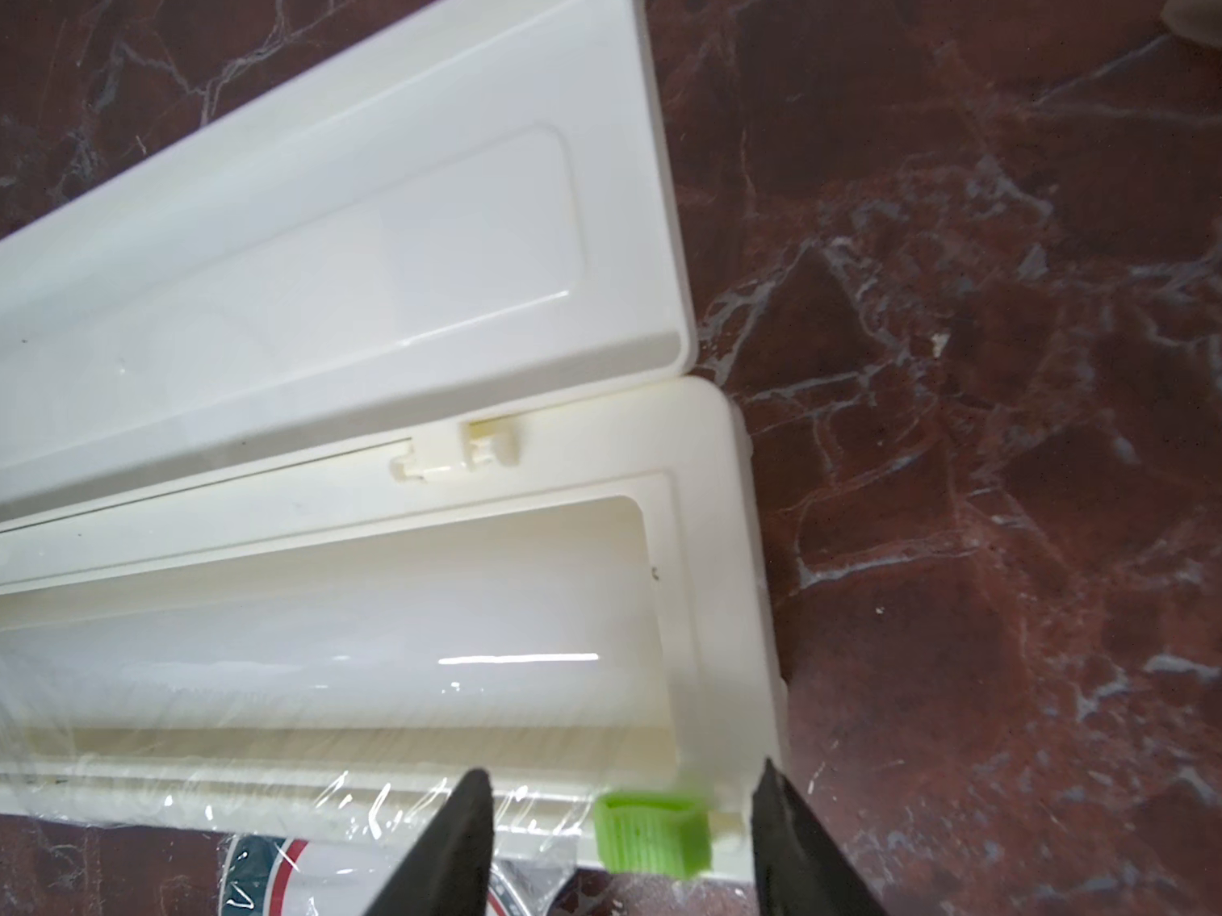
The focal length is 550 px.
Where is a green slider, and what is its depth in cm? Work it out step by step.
Position in the image: (650, 834)
Opposite edges: (594, 834), (711, 836)
Apparent span = √((711 - 594)² + (836 - 834)²) = 117 px
Physical span ≈ 2.2 cm
Depth = focal length × physical span / apparent span = 550 × 2.2 / 117 = 10.3 cm
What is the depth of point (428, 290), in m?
0.108
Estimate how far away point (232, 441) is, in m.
0.129
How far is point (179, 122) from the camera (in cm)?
26.8
